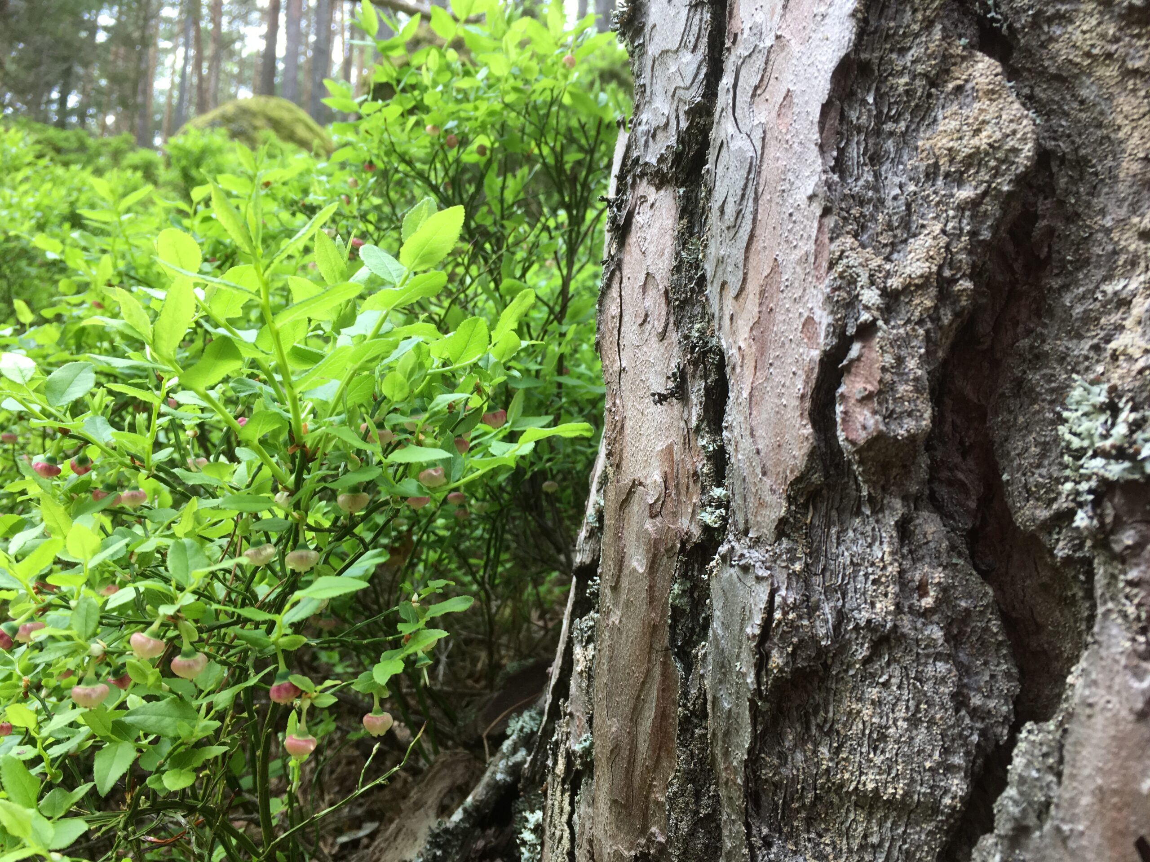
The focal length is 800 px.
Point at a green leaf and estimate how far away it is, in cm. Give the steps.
Position in the image: (319, 302)
Opposite edges: (276, 321), (362, 285)
Apparent size = sqrt((362 - 276)^2 + (321 - 285)^2) = 93 px
Actual size ≈ 2.4 cm
Distance from the camera = focal length * actual size / apparent size = 800 * 2.4 / 93 = 20.6 cm
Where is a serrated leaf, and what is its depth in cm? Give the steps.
Position in the image: (330, 587)
Opposite edges: (296, 592), (366, 582)
Apparent size = sqrt((366 - 296)^2 + (592 - 582)^2) = 71 px
Actual size ≈ 1.8 cm
Distance from the camera = focal length * actual size / apparent size = 800 * 1.8 / 71 = 20.3 cm
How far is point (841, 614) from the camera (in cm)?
21.7
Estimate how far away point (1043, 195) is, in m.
0.213
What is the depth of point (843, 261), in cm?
22.0
